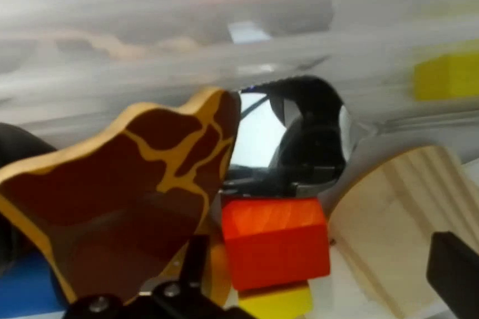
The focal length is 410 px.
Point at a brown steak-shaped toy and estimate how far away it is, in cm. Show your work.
Location: (126, 212)
Opposite edges: (37, 247), (231, 152)
Span in the image = √((231 - 37)² + (247 - 152)²) = 216 px
True span ≈ 7.6 cm
Distance = focal length · true span / span in the image = 410 · 7.6 / 216 = 14.4 cm
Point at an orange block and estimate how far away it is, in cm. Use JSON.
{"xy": [276, 251], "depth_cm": 16.6}
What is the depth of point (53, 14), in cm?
15.5
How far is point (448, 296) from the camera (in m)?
0.145
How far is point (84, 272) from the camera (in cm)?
14.0
